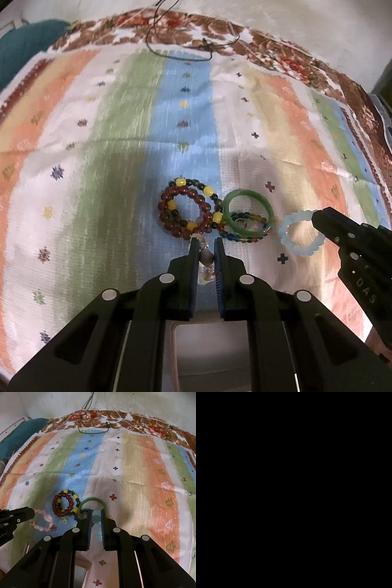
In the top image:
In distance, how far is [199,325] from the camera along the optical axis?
0.583ft

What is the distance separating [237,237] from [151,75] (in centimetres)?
38.8

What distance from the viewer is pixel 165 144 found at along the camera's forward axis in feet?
0.910

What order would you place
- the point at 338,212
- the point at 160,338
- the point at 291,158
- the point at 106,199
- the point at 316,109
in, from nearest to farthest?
the point at 160,338
the point at 338,212
the point at 106,199
the point at 291,158
the point at 316,109

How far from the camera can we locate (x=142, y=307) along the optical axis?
57mm

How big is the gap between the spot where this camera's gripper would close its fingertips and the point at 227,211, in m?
0.122

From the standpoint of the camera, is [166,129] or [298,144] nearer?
[166,129]

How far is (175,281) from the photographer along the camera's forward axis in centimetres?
7.5

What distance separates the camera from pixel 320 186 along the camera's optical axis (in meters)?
0.312

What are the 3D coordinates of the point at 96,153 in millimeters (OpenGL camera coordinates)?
(-152, 65, -246)

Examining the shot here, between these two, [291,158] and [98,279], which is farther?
[291,158]

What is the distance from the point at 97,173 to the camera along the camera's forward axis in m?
0.235

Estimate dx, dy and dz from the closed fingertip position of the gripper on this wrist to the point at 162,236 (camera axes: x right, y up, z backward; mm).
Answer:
(-48, -13, -92)

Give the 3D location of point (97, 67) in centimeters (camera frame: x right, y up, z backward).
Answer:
(-25.3, 32.4, -33.7)

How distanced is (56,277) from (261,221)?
0.288 metres

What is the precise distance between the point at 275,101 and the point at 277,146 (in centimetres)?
17.8

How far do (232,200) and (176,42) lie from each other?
57.3cm

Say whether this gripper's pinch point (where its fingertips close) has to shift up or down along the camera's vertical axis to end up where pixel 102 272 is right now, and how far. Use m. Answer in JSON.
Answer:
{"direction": "down", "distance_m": 0.051}

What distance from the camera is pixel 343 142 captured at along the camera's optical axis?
1.433 ft

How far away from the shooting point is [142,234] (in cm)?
21.7

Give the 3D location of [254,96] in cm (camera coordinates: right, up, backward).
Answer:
(14.1, 24.7, -39.2)

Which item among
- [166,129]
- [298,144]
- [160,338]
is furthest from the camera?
[298,144]

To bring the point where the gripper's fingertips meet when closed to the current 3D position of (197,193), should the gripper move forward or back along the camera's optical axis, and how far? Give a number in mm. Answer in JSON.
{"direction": "forward", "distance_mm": 124}

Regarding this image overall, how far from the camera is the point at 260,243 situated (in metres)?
0.240

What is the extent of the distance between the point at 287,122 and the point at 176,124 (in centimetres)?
26.8

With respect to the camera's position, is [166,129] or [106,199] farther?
[166,129]

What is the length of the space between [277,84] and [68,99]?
22.32 inches
